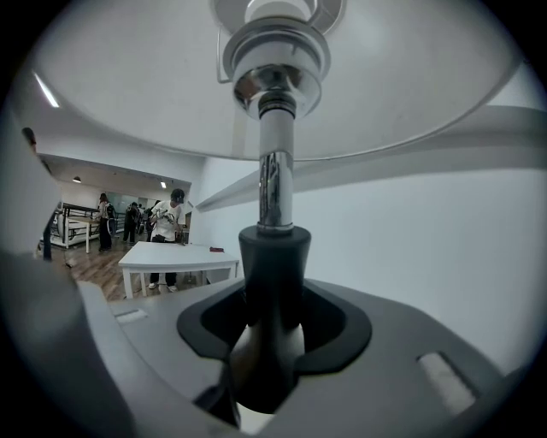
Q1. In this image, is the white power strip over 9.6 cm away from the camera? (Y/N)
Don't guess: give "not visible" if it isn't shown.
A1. not visible

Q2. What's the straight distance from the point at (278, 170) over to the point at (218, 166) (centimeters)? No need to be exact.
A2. 197 cm.

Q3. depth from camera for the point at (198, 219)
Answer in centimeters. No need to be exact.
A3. 283 cm.

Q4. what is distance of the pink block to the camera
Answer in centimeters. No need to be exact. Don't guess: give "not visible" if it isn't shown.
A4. not visible

